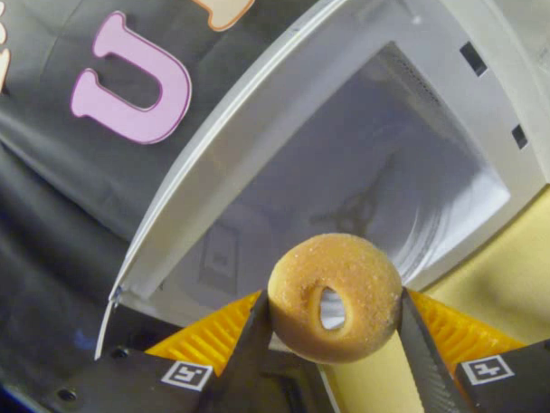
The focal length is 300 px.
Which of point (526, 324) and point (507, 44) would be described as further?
point (526, 324)

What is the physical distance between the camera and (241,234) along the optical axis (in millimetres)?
432

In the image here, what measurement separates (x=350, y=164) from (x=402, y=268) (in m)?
0.194

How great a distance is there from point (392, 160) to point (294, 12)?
1.224 ft

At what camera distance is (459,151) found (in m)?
0.245

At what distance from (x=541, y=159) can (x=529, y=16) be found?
0.139m

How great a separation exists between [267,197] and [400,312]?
0.327m

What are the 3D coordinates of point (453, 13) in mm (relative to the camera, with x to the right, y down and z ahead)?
(86, -111, 92)

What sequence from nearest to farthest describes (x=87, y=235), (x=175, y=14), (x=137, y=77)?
(x=175, y=14) → (x=137, y=77) → (x=87, y=235)

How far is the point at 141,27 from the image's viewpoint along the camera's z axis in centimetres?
42.4

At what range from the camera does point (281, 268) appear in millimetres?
137

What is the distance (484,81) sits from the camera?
119 millimetres

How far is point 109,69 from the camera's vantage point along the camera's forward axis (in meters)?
0.485

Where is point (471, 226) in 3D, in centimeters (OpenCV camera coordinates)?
(16.4, 2.4, 20.3)

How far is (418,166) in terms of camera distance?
286 mm

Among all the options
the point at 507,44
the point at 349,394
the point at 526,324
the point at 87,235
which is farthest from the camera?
the point at 87,235

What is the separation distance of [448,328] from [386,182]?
0.818ft

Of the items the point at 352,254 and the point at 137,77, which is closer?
the point at 352,254

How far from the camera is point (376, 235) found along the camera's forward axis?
0.952 feet

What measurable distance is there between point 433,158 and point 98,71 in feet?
2.215

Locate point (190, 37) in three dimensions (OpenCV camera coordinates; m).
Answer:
(-0.182, -0.354, 0.449)

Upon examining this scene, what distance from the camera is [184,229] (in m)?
0.188

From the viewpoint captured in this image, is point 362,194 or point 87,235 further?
point 87,235
